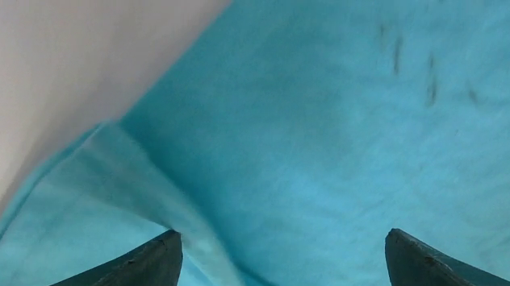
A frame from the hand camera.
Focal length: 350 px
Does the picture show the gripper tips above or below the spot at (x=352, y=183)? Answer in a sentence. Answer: In the picture, the gripper tips are below the spot at (x=352, y=183).
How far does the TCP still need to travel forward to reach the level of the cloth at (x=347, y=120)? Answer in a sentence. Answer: The along-axis distance from the fingertips to the cloth works out to 4.5 centimetres.
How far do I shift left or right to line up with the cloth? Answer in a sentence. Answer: The lateral shift required before the jaws line up with the cloth is 2.9 centimetres right.
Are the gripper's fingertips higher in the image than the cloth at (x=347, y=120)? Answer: No.
